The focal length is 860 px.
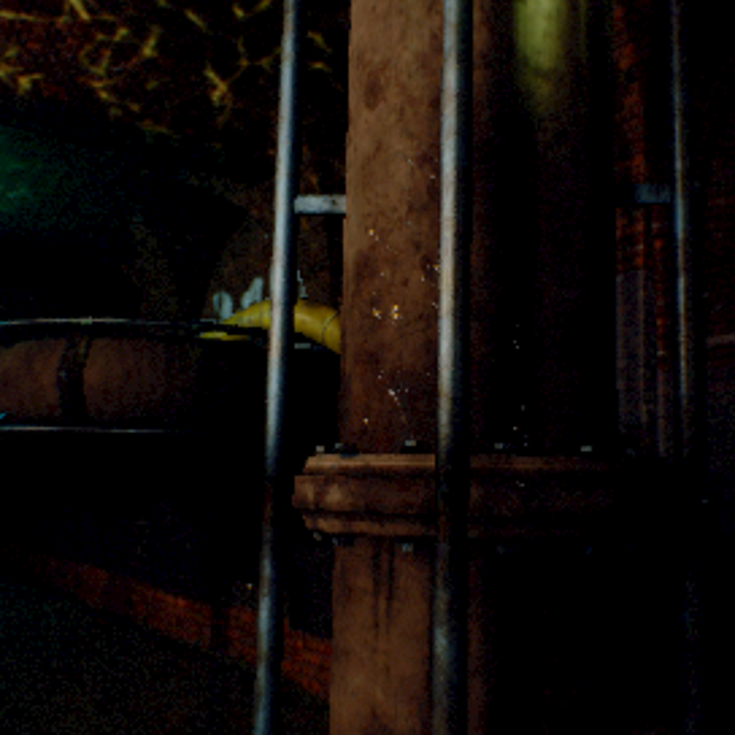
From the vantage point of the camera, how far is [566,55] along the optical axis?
293 centimetres

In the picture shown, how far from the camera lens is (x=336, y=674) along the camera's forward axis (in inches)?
116

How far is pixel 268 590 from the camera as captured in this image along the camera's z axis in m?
3.24

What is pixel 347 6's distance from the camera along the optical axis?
7.79 meters

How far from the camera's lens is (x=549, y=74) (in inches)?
114

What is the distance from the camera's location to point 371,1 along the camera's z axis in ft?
10.2

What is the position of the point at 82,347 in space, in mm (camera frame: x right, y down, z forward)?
(-2794, -203, 8685)

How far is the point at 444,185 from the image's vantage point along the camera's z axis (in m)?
2.53

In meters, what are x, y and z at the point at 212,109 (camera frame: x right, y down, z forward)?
(-1.72, -2.90, 9.81)

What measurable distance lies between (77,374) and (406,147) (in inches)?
252

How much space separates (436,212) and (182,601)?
7.32 m

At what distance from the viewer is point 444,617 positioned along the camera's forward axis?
2352 millimetres

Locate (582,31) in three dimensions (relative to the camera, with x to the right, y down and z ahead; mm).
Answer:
(756, -1175, 2985)

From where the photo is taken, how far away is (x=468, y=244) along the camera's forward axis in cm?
251
